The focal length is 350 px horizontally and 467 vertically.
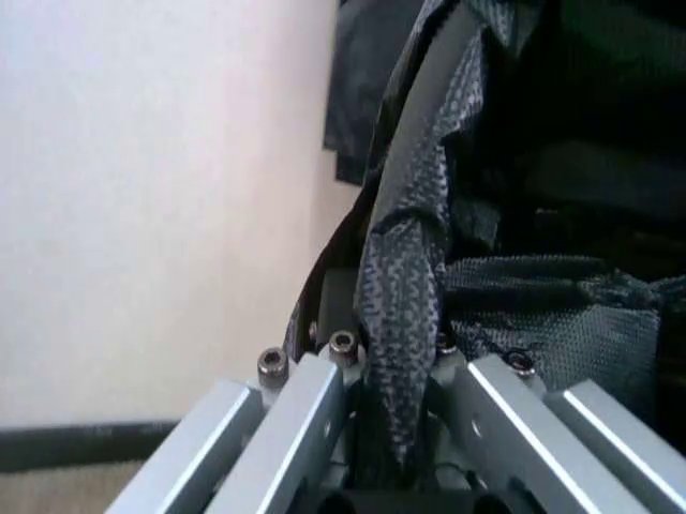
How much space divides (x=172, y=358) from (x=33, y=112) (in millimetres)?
233

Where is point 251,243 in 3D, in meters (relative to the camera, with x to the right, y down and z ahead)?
(-0.102, -0.013, 0.389)

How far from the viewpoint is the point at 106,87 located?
302 mm

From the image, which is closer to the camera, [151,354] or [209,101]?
[209,101]

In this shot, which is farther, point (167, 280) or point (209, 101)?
point (167, 280)

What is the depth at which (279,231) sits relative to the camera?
1.282ft

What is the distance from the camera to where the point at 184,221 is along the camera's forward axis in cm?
36.2

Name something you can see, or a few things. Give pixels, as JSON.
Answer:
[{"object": "garbage bag", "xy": [402, 278]}]

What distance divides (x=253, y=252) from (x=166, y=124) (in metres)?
0.130

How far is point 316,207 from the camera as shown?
0.388 metres

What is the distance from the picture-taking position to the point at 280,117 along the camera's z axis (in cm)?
34.1

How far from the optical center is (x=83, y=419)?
0.434m

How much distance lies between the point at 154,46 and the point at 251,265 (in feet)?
0.606

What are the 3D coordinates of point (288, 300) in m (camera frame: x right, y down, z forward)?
(-0.066, 0.038, 0.427)

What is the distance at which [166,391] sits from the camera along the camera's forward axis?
0.443 m

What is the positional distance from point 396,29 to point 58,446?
1.745 ft

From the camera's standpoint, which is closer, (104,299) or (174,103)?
(174,103)

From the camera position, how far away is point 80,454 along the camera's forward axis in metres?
0.442
